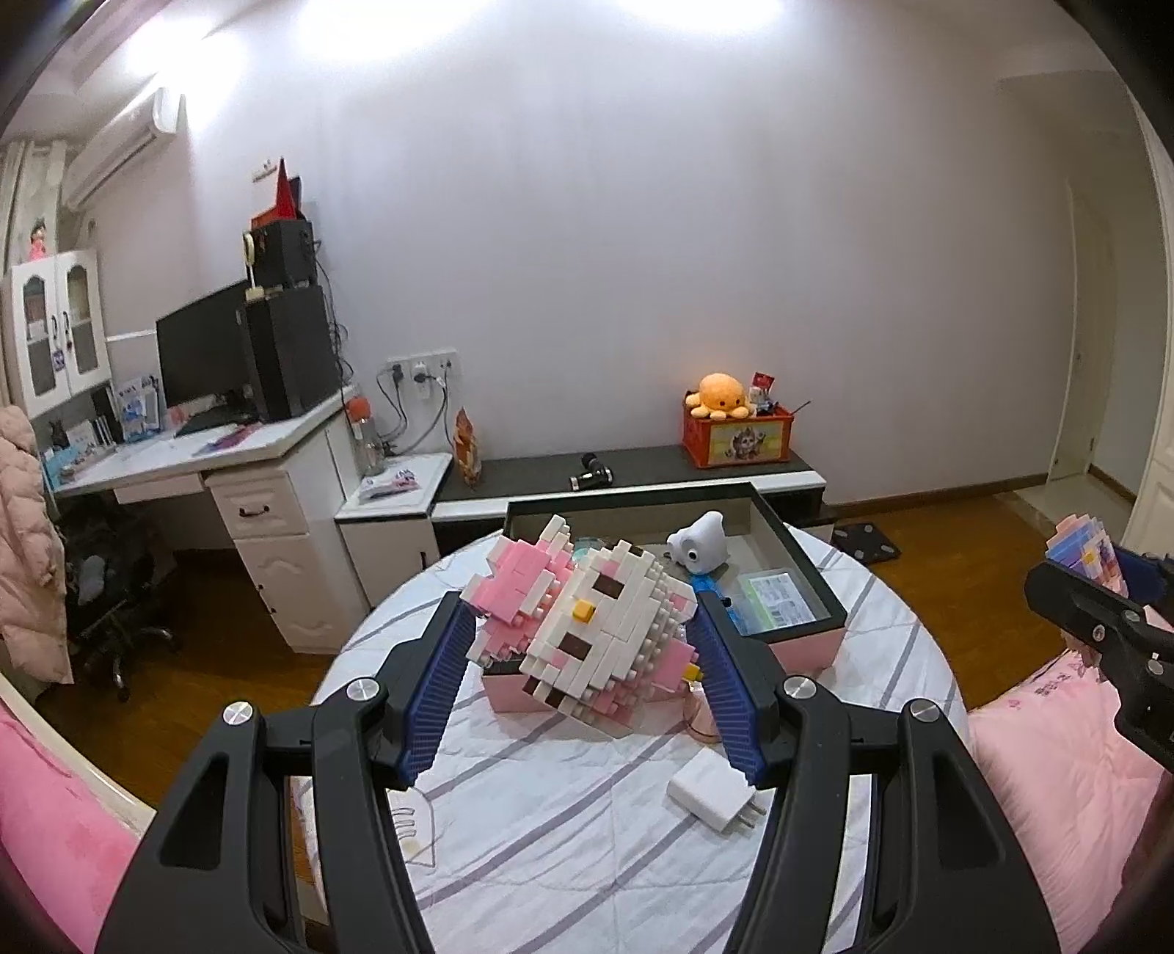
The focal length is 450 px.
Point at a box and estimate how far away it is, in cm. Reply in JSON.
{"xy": [760, 439], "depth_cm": 135.3}
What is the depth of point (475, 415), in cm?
148.9
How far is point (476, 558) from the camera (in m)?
0.505
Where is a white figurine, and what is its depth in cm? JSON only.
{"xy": [698, 548], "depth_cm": 41.9}
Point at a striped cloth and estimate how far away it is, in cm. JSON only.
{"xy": [544, 836], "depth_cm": 22.0}
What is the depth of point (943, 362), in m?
1.469
